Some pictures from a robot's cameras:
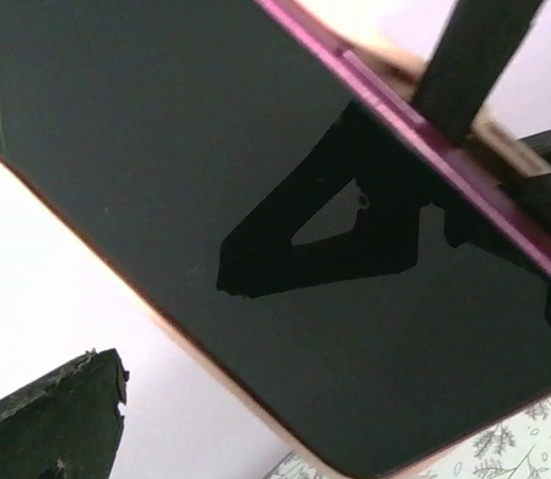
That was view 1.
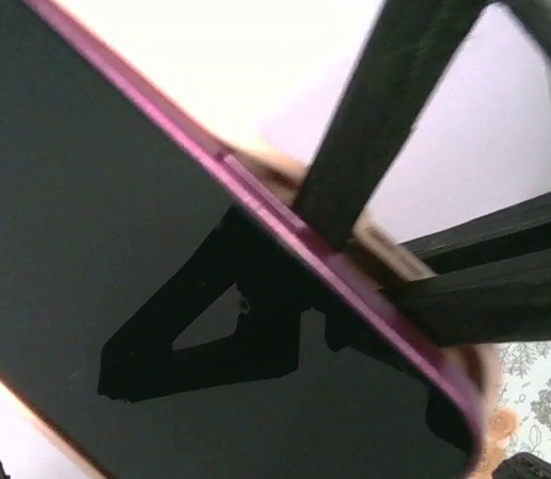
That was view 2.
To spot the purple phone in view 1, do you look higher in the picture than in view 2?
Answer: yes
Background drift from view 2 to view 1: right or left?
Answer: right
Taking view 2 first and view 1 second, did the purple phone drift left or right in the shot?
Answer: right
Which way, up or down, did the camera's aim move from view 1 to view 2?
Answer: up
